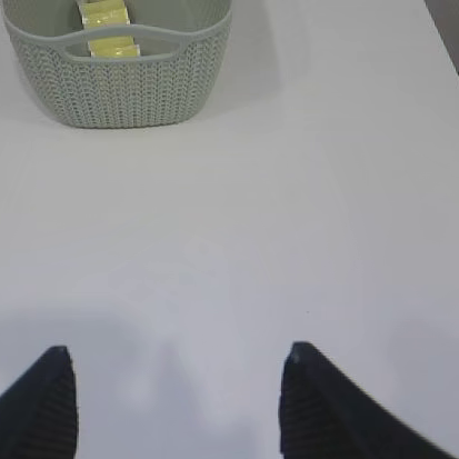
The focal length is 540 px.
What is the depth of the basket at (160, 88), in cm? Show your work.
Actual size ≈ 13.2 cm
Edge pixels: (21, 63), (220, 63)
Apparent size = 220 - 21 = 199 px
Distance from the camera = focal length * actual size / apparent size = 540 * 13.2 / 199 = 35.8 cm
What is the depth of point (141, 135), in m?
0.413
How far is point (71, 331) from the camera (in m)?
0.330
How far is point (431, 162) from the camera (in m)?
0.406
